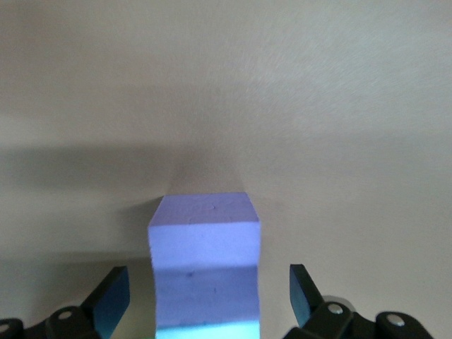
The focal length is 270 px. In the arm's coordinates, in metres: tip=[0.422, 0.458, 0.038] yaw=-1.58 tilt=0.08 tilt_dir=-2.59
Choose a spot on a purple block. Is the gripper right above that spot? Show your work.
Purple block: pixel (205, 271)
Spot straight below the gripper: (209, 270)
Offset right in the picture ≈ -0.002 m
Offset up in the picture ≈ 0.010 m
Picture right, in the arm's axes = (cos(yaw), sin(yaw)) = (cos(-1.58), sin(-1.58)) = (-0.009, -1.000)
Picture up, in the arm's axes = (-sin(yaw), cos(yaw)) = (1.000, -0.009)
Move = offset right · picture right + offset up · picture up = -0.002 · (-0.009, -1.000) + 0.010 · (1.000, -0.009) = (0.010, 0.002) m
Goal = tip + move = (0.422, 0.458) + (0.010, 0.002) = (0.432, 0.460) m
Length of the move = √(0.010² + 0.002²) = 0.010 m
Lined up (within 0.02 m)? 0.010 < 0.02, so yes
